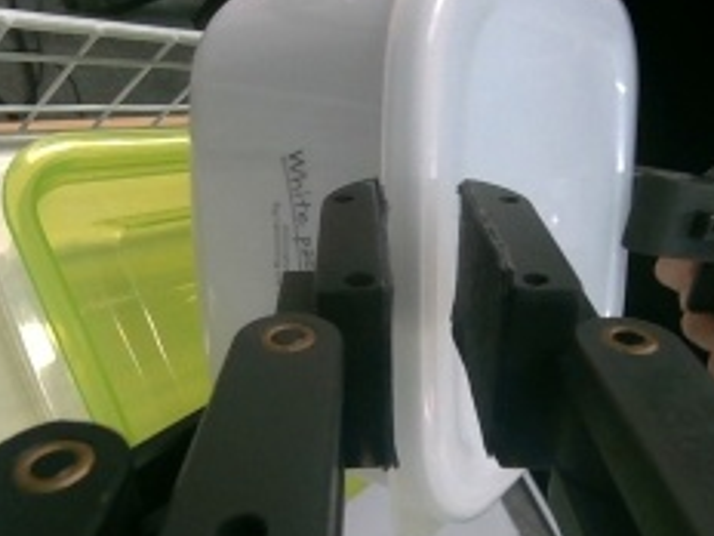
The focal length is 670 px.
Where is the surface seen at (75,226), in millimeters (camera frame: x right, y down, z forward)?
(-71, -11, 171)

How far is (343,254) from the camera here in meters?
0.091

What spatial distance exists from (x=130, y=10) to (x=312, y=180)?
1611mm

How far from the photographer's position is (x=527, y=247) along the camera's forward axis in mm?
90

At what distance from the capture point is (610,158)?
19.3cm

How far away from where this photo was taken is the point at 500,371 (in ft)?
0.282

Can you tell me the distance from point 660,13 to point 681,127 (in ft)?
0.641

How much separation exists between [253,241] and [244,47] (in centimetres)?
4.5

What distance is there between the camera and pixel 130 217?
185mm

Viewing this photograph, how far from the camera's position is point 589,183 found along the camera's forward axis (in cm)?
19.0

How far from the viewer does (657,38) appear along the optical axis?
3.637ft

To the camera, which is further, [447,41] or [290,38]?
[290,38]

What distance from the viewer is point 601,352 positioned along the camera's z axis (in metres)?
0.073

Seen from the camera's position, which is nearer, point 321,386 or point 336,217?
point 321,386

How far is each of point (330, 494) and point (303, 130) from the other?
0.336ft

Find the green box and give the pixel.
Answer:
(100, 281)

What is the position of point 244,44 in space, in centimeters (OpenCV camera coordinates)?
(-2.6, -5.2, 15.4)

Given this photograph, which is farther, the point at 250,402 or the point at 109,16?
the point at 109,16

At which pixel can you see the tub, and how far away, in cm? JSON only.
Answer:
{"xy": [417, 164], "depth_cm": 11.1}
